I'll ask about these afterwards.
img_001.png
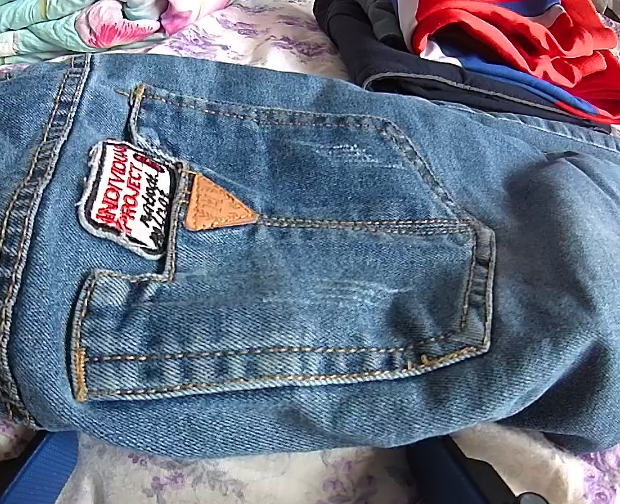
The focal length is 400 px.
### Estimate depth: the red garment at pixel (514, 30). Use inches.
About 8.9 in.

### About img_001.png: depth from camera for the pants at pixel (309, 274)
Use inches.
About 4.1 in.

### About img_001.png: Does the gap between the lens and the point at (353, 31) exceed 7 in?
Yes.

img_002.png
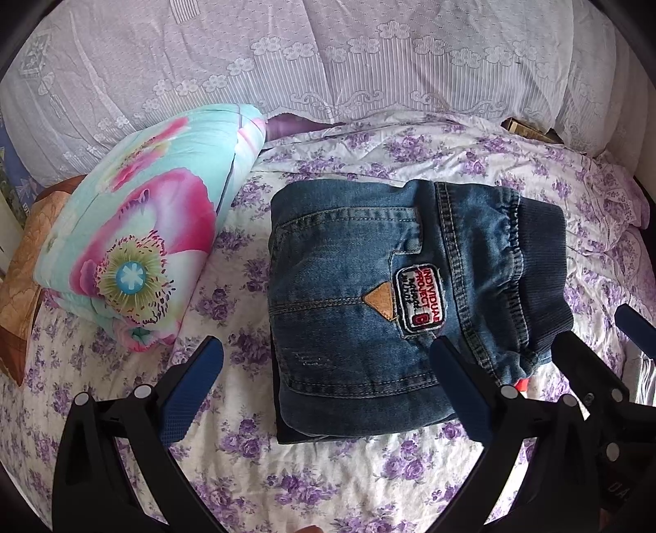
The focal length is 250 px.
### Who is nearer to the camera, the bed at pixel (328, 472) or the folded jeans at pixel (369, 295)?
The folded jeans.

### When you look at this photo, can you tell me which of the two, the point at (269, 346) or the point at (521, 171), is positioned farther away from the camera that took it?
The point at (521, 171).

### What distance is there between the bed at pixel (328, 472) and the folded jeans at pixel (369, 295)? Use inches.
About 7.2 in.

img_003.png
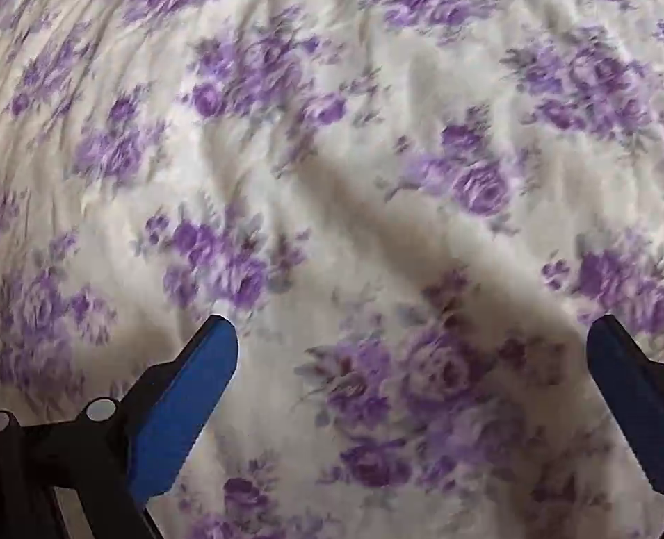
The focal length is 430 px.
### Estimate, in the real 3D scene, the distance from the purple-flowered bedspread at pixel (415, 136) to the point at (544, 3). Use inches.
About 4.5 in.

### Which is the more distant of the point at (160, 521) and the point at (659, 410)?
The point at (160, 521).

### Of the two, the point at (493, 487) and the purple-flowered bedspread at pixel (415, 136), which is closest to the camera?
The point at (493, 487).

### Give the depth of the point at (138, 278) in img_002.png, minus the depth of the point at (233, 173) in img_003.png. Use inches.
1.3 in.

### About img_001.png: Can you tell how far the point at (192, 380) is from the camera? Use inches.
About 2.9 in.

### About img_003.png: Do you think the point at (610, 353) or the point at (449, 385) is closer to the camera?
The point at (610, 353).

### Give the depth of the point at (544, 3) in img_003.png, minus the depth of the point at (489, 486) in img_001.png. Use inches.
3.9 in.

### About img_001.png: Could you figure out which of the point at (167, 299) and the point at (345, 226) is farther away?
The point at (345, 226).

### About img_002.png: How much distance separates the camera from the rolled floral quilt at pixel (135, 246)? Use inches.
About 8.4 in.

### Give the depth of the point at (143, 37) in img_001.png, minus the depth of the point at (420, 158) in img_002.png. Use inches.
-3.2 in.

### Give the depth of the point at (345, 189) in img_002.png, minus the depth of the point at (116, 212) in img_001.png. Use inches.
2.4 in.

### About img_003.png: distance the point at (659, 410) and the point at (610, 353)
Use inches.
About 1.0 in.

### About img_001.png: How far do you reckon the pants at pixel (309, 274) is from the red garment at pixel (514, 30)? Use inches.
About 10.2 in.

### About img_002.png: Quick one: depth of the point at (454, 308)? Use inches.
About 5.8 in.

